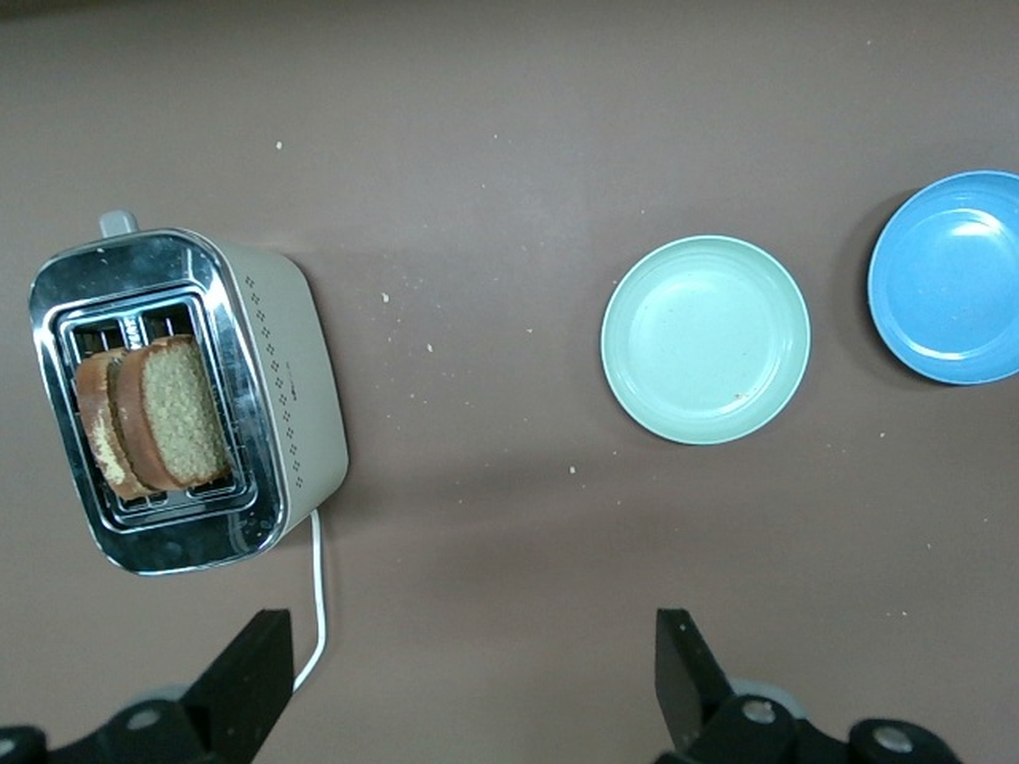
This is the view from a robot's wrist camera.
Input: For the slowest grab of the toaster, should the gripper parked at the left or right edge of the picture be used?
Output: right
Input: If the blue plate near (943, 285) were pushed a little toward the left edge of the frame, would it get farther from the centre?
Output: no
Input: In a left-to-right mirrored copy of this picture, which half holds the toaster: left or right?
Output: right
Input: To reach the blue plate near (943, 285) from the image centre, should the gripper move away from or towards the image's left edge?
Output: away from
